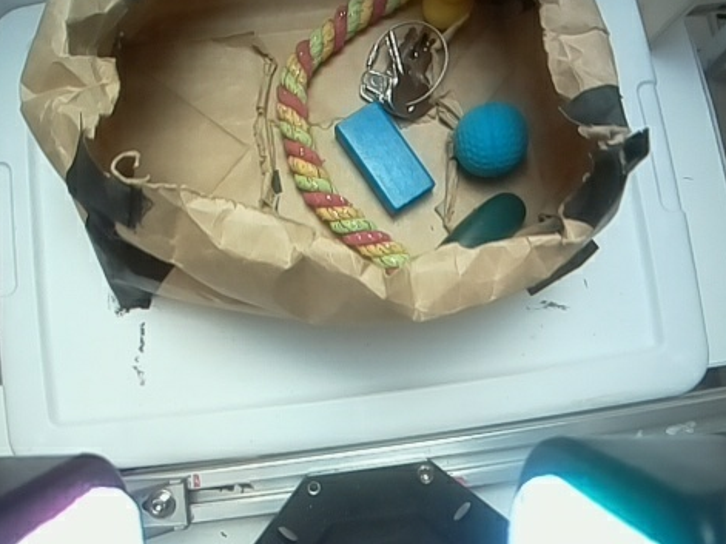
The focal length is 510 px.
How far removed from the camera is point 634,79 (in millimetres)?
340

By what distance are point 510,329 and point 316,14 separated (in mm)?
228

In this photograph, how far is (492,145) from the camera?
0.29 meters

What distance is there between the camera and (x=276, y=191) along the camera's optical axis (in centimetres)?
30.5

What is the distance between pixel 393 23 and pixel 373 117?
0.217 ft

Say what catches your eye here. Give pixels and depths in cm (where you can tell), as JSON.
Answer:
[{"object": "teal ball", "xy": [489, 139], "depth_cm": 28.9}, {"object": "blue block", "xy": [384, 157], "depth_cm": 30.2}, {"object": "rope", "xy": [301, 150]}]

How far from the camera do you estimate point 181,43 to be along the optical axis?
0.32 metres

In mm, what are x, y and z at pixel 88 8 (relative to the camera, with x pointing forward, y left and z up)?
(212, 119, 117)

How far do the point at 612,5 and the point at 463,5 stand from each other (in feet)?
0.37

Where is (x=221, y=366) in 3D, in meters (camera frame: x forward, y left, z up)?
(0.293, 0.083, -0.055)

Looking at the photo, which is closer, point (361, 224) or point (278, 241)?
point (278, 241)

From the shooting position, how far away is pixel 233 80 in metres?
0.32

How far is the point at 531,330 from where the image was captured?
31.1 centimetres

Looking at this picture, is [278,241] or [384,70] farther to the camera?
[384,70]

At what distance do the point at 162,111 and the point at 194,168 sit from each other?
0.142ft

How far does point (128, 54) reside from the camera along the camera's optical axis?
31.3 centimetres

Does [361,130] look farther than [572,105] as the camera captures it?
Yes

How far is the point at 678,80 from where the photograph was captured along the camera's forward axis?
1.130ft
